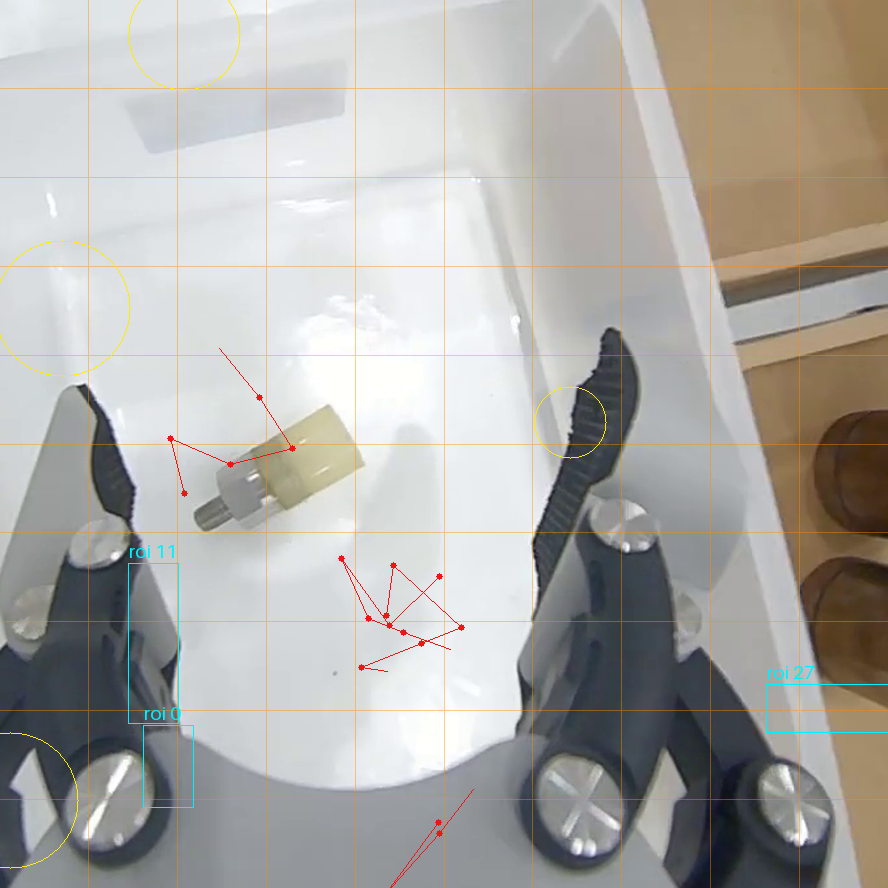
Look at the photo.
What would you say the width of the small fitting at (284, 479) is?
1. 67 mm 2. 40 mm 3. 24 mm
3. 24 mm
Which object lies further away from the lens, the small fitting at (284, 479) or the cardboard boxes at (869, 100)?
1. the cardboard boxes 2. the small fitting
1. the cardboard boxes
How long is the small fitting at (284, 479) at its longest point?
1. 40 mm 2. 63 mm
2. 63 mm
